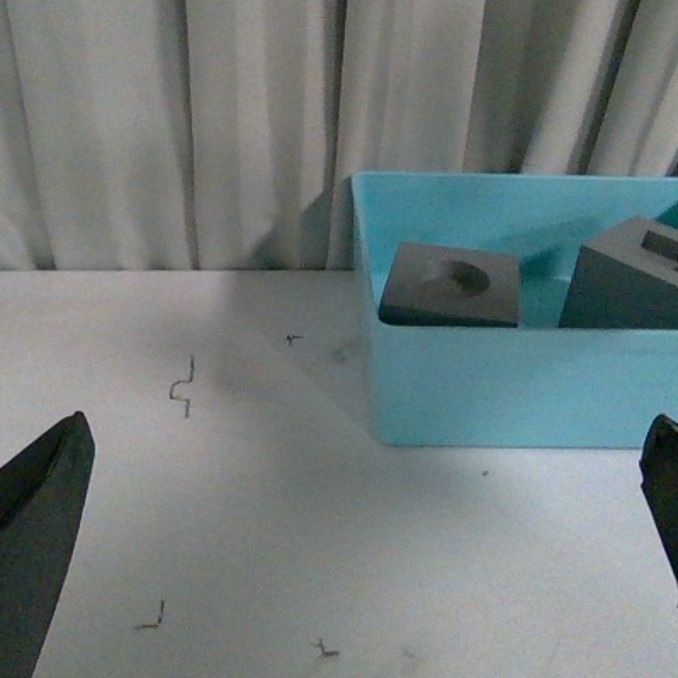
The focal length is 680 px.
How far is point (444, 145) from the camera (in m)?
0.581
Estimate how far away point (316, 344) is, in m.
0.551
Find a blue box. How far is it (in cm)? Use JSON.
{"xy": [517, 401], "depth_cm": 42.7}
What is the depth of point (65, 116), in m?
0.550
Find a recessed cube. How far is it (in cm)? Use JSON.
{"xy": [440, 286], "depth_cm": 47.9}
